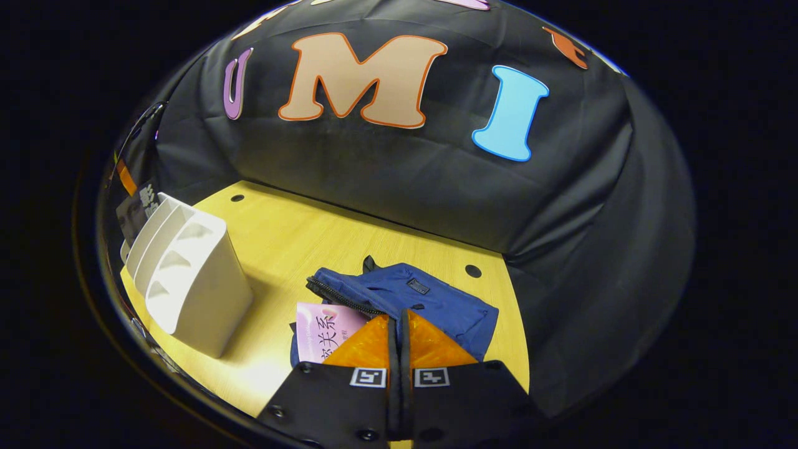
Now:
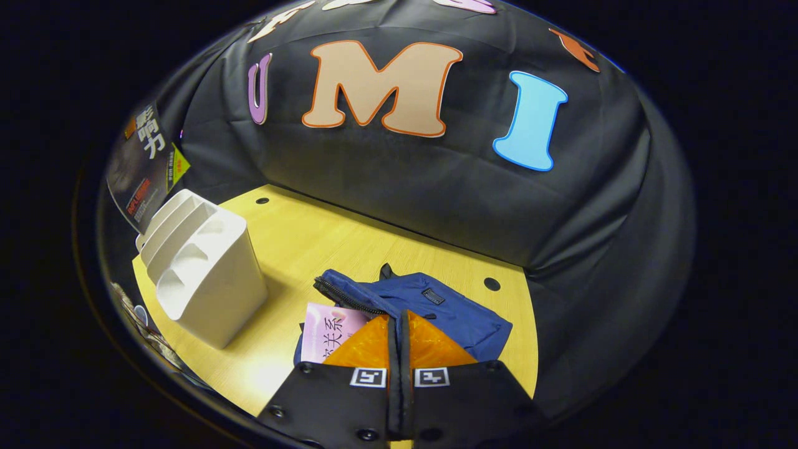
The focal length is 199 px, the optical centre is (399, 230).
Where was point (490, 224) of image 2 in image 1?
[469, 213]
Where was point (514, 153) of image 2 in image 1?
[493, 144]
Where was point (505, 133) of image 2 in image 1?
[484, 124]
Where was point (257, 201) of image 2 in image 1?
[232, 198]
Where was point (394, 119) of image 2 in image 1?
[373, 111]
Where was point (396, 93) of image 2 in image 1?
[377, 85]
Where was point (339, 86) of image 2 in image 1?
[318, 78]
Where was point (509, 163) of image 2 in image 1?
[488, 153]
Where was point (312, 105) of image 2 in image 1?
[289, 98]
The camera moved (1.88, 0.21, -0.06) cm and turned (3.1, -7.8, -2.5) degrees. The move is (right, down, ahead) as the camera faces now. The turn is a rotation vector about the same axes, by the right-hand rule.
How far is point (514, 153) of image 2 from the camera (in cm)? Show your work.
In image 1: (493, 144)
Lens distortion: too large to triangulate
Estimated depth ≈ 36.8 cm
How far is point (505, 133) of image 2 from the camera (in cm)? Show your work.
In image 1: (484, 124)
Lens distortion: too large to triangulate
Estimated depth ≈ 34.8 cm
